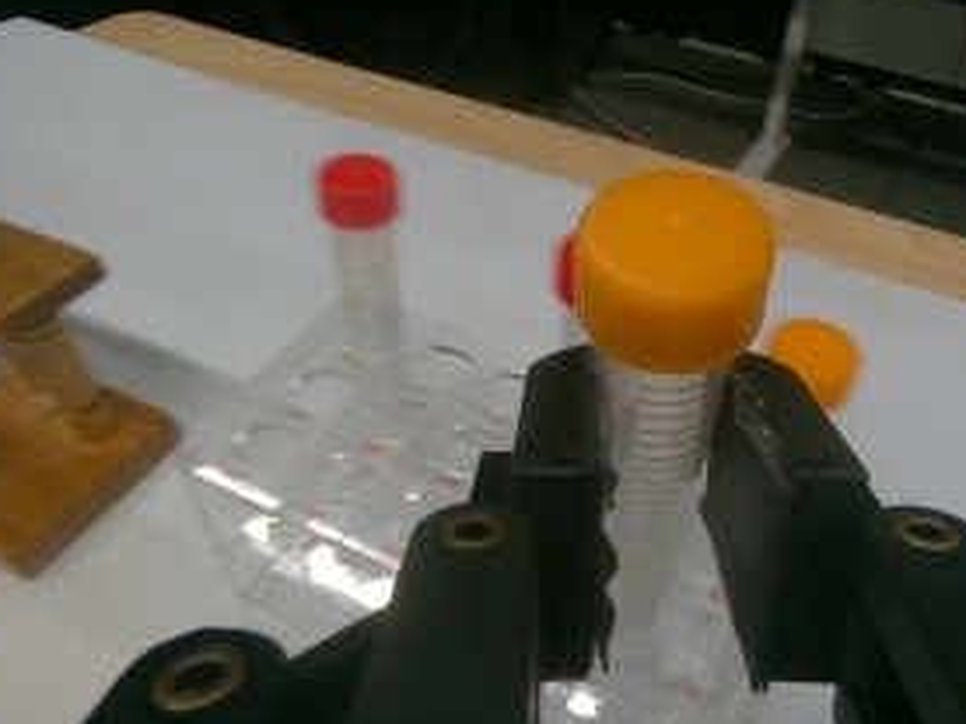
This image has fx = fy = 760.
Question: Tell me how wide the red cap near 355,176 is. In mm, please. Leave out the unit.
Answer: 18

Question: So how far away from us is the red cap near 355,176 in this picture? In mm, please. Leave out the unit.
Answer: 191

